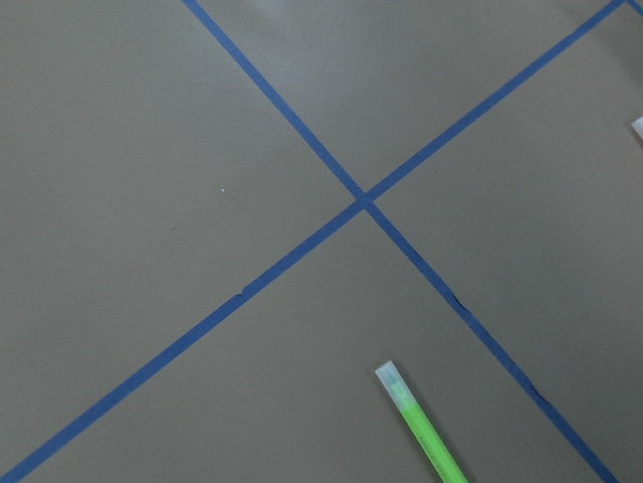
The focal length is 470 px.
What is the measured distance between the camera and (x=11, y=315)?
35.2 centimetres

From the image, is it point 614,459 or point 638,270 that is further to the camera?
point 638,270

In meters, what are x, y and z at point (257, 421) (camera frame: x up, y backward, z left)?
(-0.135, -0.354, 0.049)

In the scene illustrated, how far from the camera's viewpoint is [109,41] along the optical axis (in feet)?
1.390

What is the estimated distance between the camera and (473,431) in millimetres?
373

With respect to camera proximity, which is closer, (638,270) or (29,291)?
(29,291)

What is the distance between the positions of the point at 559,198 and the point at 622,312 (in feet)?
0.381

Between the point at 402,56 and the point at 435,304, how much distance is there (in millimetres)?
246

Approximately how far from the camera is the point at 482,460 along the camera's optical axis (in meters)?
0.368

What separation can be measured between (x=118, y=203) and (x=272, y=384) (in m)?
0.194

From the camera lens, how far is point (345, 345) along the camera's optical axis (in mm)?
378

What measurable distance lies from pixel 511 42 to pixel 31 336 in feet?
1.701

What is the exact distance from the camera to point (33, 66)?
1.338ft

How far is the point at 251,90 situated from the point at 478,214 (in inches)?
9.35

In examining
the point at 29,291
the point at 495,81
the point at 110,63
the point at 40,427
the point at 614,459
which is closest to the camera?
the point at 40,427

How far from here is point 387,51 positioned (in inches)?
18.15

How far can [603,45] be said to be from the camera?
50.0 centimetres

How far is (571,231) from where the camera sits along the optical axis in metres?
0.433

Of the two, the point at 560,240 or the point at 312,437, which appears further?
the point at 560,240

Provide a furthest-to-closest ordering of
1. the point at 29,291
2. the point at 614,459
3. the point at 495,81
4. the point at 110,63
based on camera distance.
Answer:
the point at 495,81 > the point at 110,63 > the point at 614,459 > the point at 29,291

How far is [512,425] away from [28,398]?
1.223 feet

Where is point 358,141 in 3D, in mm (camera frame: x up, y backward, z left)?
(94, -430, -34)

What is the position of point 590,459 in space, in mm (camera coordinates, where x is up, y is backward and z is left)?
(-176, -379, -220)
